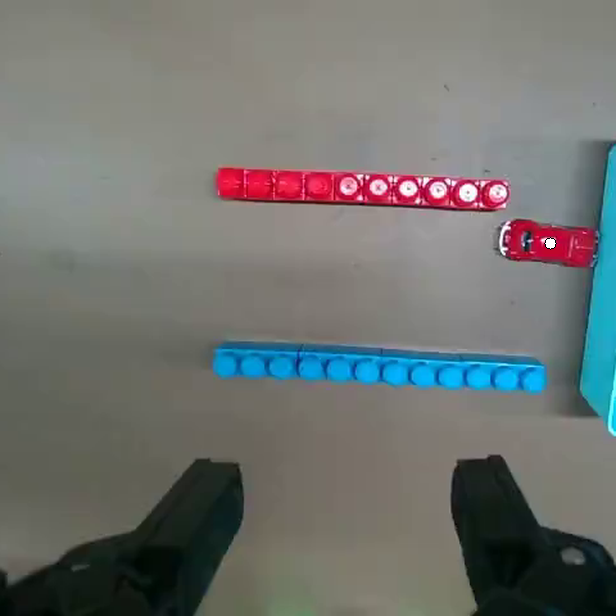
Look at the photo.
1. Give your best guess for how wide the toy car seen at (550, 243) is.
0.043 metres
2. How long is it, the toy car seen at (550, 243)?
0.109 metres
